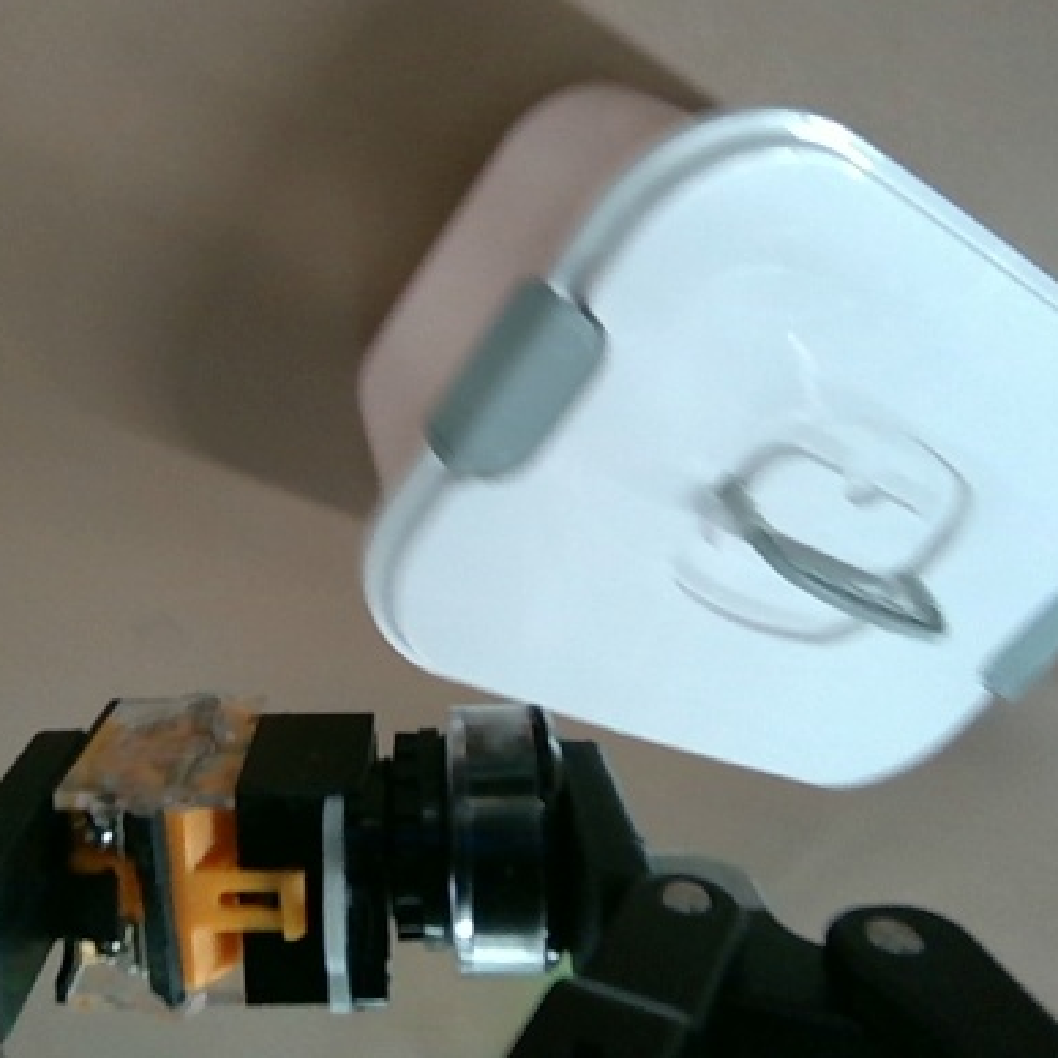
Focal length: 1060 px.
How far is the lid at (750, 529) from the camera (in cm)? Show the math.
Physical size ≈ 23.6 cm
Endpoints: (598, 725), (984, 230)
Apparent size = √((984 - 598)² + (725 - 230)²) = 628 px
Distance = focal length · physical size / apparent size = 1060 · 23.6 / 628 = 39.8 cm
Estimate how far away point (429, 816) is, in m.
0.133
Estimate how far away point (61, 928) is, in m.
0.140
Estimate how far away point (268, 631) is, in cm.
57.3
